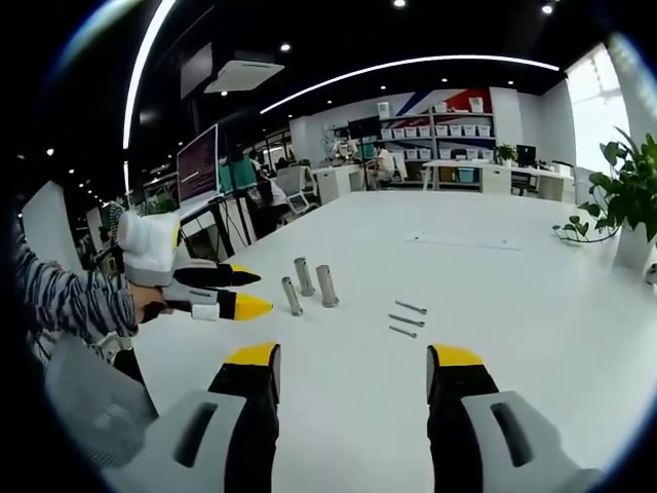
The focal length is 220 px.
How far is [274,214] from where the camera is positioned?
2.353 meters

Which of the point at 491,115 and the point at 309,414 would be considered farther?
the point at 491,115

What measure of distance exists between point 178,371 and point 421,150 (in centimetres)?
544.2

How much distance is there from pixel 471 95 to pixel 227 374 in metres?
5.854

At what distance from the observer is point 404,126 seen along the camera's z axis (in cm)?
453.1

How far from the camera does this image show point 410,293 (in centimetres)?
32.1

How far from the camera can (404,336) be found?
0.805 feet

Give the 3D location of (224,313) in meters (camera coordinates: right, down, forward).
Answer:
(-0.127, 0.067, 0.204)

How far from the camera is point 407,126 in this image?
451.1cm

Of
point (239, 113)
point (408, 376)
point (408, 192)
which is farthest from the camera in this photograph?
point (239, 113)

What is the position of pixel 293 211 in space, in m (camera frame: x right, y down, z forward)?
(-0.559, -0.464, 2.436)

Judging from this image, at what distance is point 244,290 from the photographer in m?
0.404

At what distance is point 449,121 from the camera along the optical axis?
3.899 meters

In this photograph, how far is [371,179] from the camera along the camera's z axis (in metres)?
4.142

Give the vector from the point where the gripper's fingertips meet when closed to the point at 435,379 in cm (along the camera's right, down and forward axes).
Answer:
(3.1, -1.4, -6.0)

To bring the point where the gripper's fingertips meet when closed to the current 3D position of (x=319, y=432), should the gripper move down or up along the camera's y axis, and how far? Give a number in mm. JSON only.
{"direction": "down", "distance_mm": 105}

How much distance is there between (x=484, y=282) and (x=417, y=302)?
0.126 meters

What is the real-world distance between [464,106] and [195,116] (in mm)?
5424

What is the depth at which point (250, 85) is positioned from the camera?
2496mm

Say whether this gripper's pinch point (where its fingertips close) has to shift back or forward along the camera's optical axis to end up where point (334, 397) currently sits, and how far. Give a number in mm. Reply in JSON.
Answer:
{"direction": "forward", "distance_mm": 58}

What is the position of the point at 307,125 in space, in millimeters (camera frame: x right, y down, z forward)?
(-994, -3646, 5516)

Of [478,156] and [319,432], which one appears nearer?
[319,432]

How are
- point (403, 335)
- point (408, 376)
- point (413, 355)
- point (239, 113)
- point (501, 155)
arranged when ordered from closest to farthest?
point (408, 376) → point (413, 355) → point (403, 335) → point (239, 113) → point (501, 155)

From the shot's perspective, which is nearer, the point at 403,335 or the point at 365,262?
the point at 403,335

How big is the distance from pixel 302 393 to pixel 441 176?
4.927 meters

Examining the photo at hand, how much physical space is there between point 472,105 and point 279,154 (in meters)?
5.276

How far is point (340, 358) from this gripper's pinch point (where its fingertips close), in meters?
0.123
